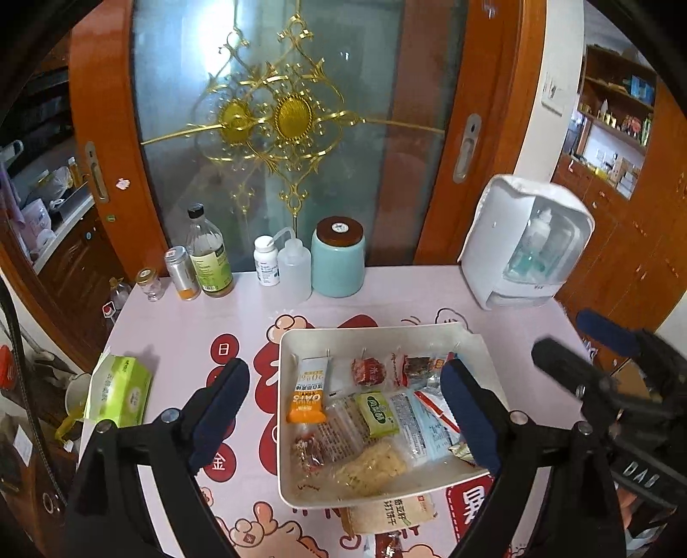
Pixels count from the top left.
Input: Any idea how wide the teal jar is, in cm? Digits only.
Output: 9.7
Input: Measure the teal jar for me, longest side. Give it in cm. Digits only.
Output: 15.8
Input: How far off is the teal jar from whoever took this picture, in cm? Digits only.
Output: 45.3
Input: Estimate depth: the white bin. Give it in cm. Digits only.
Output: 41.9
